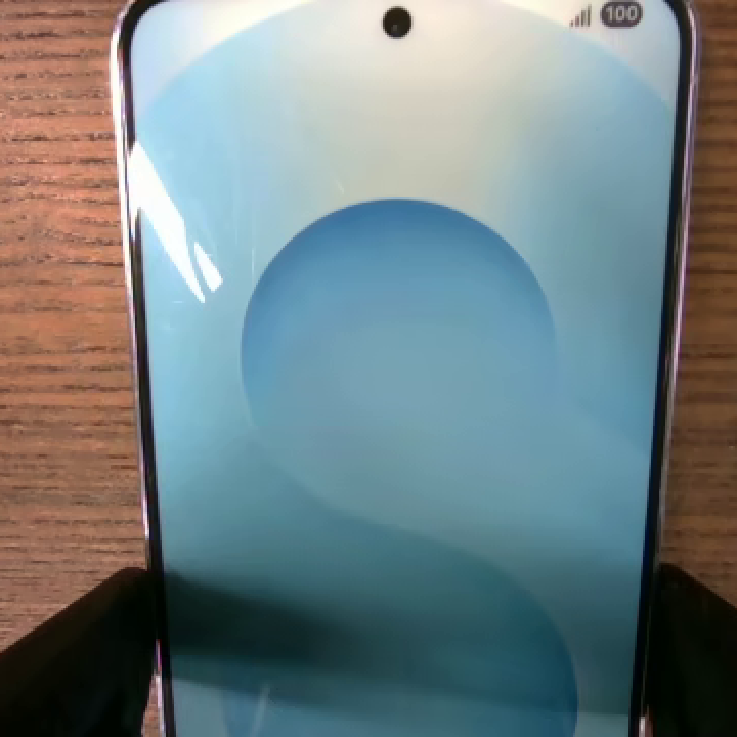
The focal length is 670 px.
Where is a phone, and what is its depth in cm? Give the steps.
Location: (406, 162)
Opposite edges: (138, 368), (674, 368)
Size in pixels = 674 - 138 = 536 px
Actual size: about 6.9 cm
Distance from the camera = focal length * actual size / size in pixels = 670 * 6.9 / 536 = 8.6 cm
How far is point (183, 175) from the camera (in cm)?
8.1
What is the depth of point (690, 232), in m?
0.09
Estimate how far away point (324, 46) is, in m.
0.08
